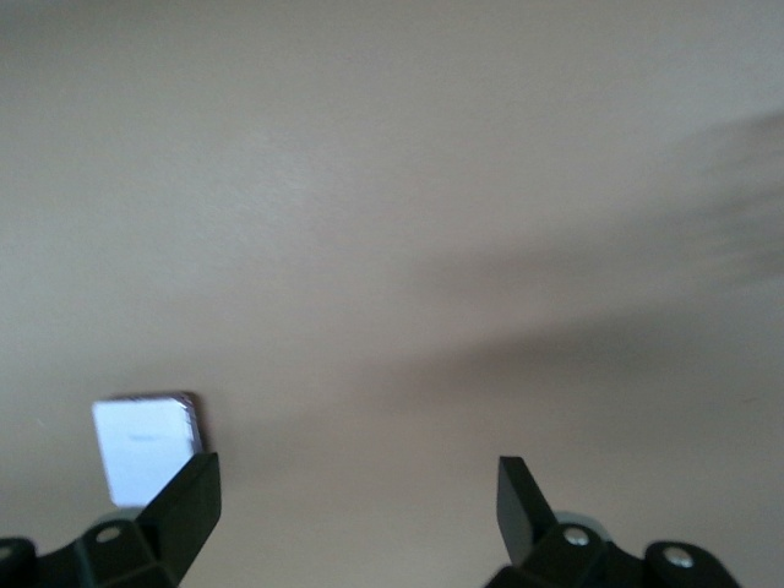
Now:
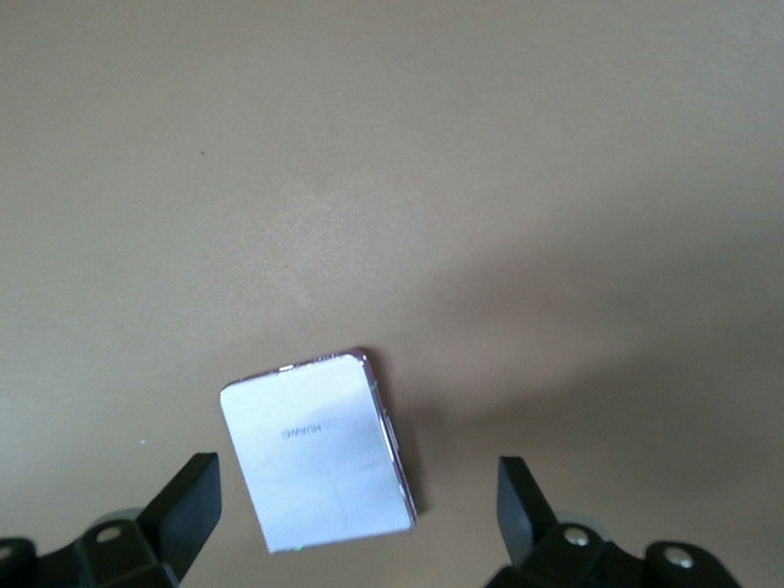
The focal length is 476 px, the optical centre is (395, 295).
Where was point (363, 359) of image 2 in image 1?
[186, 402]
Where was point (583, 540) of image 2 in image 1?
on the gripper
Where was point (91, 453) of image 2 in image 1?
[4, 425]
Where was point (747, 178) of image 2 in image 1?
[422, 344]
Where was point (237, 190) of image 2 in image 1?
[123, 281]
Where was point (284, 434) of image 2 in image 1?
[132, 438]
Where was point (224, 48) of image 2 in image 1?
[125, 188]
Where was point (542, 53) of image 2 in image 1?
[320, 244]
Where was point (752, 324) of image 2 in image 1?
[413, 424]
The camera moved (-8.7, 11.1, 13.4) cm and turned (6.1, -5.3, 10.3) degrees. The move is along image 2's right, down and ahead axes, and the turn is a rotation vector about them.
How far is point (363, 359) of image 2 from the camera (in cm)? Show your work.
Same point in image 1: (186, 402)
Lens distortion: small
With the camera's turn undone = (186, 402) rotated by (-6.1, 5.3, -10.3) degrees = (257, 484)
Parallax in y = 484 - 359 = 125 px
Pixels from centre = 484 - 295 = 189 px
Depth = (focal length × move down - pixels from centre × move ahead) / parallax = (476 × 11.1 - 189 × 13.4) / 125 = (5283.6 - 2532.6) / 125 = 2751 / 125 = 22.0 cm
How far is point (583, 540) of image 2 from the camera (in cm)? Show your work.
Same point in image 1: it moves with the camera, so can't triangulate
Depth by eye ≈ 10.2 cm
